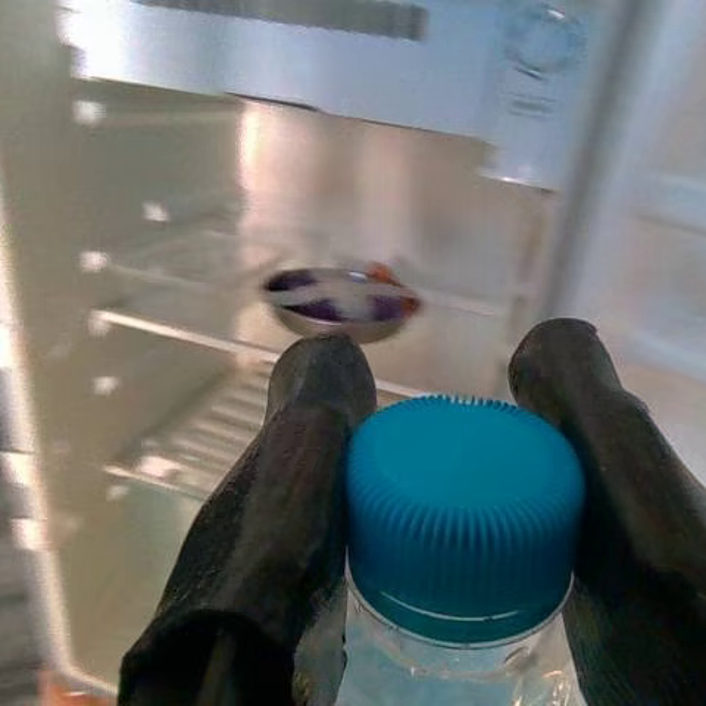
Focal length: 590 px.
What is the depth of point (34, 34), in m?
0.415
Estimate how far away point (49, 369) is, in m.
0.499
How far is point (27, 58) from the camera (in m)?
0.414
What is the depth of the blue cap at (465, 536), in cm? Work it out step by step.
True size ≈ 2.9 cm
Endpoints: (465, 400), (465, 642)
Size in pixels = 642 - 400 = 242 px
Distance from the camera = focal length * true size / size in pixels = 590 * 2.9 / 242 = 7.1 cm
